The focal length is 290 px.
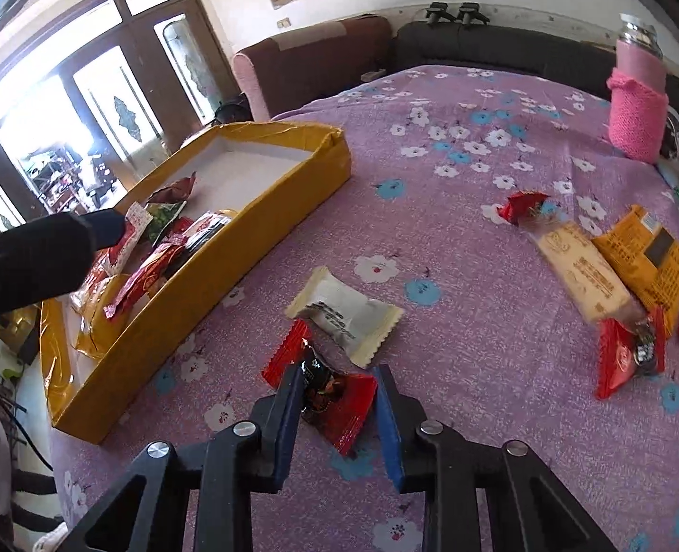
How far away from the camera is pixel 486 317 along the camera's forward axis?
0.135 metres

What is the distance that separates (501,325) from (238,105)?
197.7cm

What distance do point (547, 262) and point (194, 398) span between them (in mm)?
224

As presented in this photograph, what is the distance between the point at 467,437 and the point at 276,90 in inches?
55.94

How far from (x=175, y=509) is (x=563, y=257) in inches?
8.05

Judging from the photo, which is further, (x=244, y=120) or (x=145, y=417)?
(x=244, y=120)

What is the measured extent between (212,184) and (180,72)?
10.315 ft

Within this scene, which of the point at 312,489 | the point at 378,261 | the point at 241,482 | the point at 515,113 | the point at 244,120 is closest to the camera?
the point at 241,482

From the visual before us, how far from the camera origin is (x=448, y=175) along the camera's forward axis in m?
0.219

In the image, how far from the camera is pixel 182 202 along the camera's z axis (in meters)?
0.247

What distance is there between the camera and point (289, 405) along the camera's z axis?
8.8 centimetres

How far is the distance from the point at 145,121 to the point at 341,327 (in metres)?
3.227

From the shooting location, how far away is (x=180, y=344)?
0.560ft

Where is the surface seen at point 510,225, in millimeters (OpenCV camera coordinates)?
(114, -36, 170)

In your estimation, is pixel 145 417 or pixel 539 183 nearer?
pixel 145 417

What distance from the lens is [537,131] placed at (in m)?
0.224

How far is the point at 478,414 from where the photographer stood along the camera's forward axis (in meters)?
0.106

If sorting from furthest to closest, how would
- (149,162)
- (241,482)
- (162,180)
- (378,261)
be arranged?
(149,162) > (162,180) > (378,261) > (241,482)

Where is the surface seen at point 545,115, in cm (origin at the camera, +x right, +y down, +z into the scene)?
(28.1, -22.7, 28.0)

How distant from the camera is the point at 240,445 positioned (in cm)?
6.5

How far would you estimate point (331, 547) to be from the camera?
8.1 centimetres

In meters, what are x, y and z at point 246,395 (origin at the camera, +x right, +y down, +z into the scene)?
(-0.049, 0.062, 0.139)

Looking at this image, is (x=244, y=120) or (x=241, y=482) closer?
(x=241, y=482)
